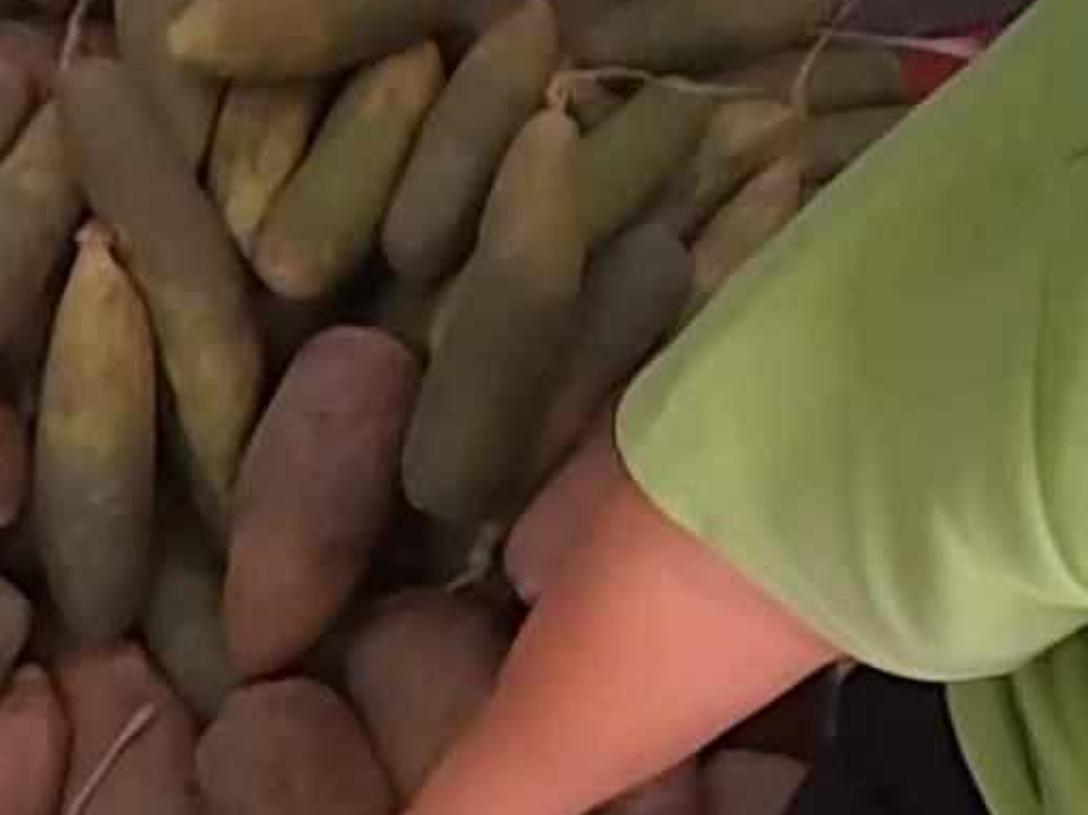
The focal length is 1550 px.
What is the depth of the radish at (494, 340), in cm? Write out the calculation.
Edge pixels: (579, 127), (421, 513)
Real size ≈ 20.4 cm
Size in the image = √((579 - 421)² + (513 - 127)²) = 417 px
Depth = focal length × real size / size in the image = 1550 × 20.4 / 417 = 75.8 cm
